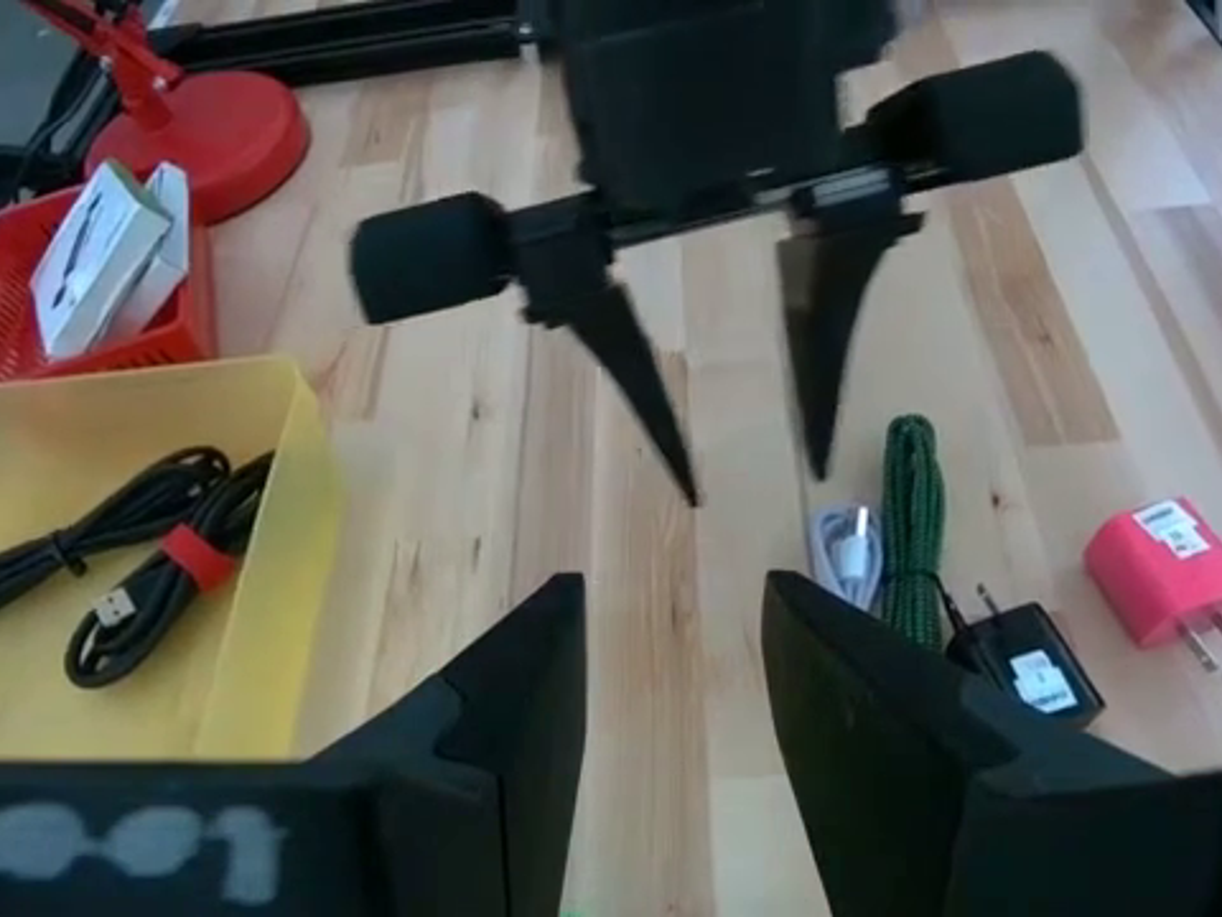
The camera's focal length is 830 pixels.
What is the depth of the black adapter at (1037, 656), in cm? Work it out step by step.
True size ≈ 6.0 cm
Endpoints: (946, 604), (1098, 691)
Size in the image = √((1098 − 946)² + (691 − 604)²) = 175 px
Depth = focal length × true size / size in the image = 830 × 6.0 / 175 = 28.5 cm
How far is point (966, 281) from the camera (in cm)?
40.4
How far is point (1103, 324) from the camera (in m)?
0.377
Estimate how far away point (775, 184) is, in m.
0.214
